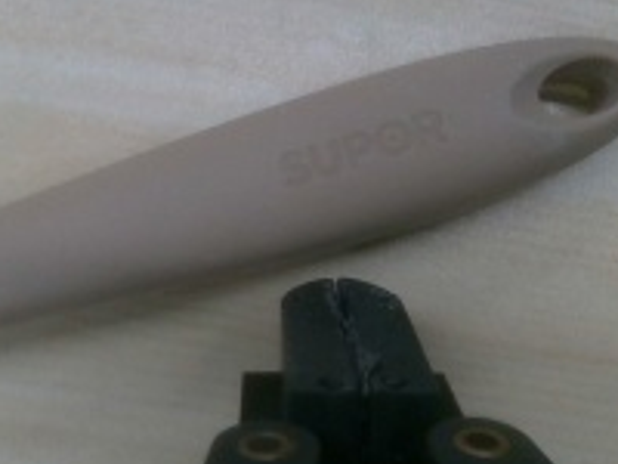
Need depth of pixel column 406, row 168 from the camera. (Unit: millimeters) 108 millimeters or so.
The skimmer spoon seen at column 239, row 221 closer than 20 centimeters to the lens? yes
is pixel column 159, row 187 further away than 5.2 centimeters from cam yes
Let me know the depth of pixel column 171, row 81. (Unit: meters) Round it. The depth is 0.12 meters.
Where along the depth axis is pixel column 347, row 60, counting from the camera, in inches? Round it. That's 5 inches.
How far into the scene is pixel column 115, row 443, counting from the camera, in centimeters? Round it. About 12 centimeters.
